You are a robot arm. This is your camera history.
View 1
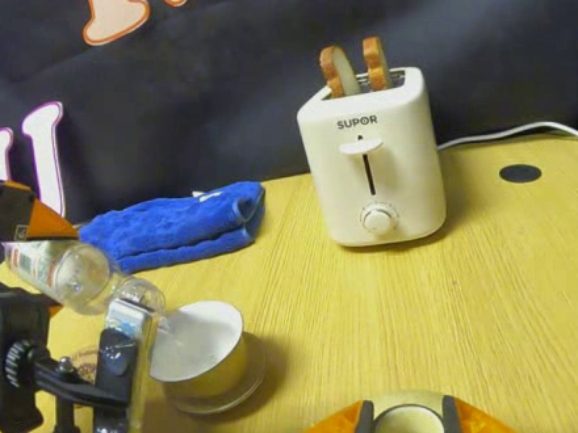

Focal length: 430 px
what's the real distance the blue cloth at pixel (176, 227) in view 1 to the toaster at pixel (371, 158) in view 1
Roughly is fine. The actual distance between the blue cloth at pixel (176, 227) in view 1 and the toaster at pixel (371, 158) in view 1 is close to 30 cm.
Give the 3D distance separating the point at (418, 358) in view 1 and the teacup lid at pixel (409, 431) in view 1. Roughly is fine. The segment joining the point at (418, 358) in view 1 and the teacup lid at pixel (409, 431) in view 1 has a length of 16 cm.
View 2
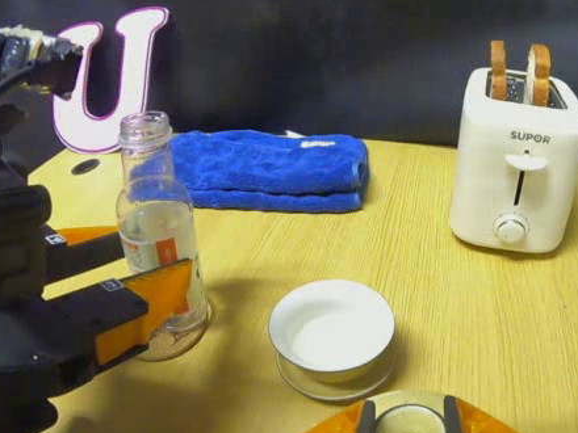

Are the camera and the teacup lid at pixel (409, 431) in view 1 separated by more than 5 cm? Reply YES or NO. YES
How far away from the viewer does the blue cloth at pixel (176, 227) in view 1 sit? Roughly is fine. The blue cloth at pixel (176, 227) in view 1 appears at a camera distance of 56 cm.
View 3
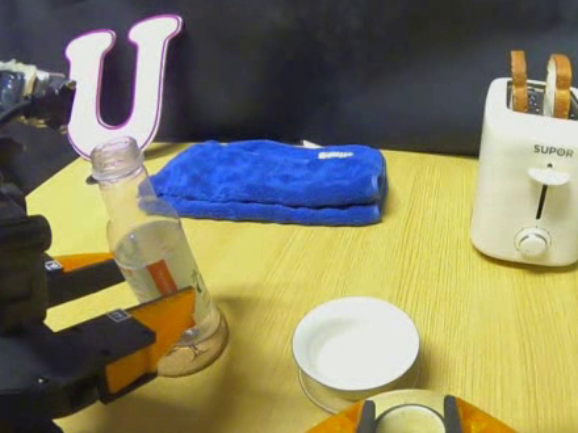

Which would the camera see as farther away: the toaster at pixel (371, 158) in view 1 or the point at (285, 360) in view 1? Between the toaster at pixel (371, 158) in view 1 and the point at (285, 360) in view 1, the greater distance from the camera belongs to the toaster at pixel (371, 158) in view 1.
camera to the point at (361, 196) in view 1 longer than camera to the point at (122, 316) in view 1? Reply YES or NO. YES
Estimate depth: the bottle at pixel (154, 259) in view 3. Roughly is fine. From the lens, the bottle at pixel (154, 259) in view 3 is about 30 cm away.
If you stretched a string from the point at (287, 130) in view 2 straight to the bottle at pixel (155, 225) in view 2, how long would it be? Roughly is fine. The estimated distance from the bottle at pixel (155, 225) in view 2 to the point at (287, 130) in view 2 is 49 cm.
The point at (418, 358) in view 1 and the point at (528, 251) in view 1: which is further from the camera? Between the point at (418, 358) in view 1 and the point at (528, 251) in view 1, the more distant from the lens is the point at (528, 251) in view 1.
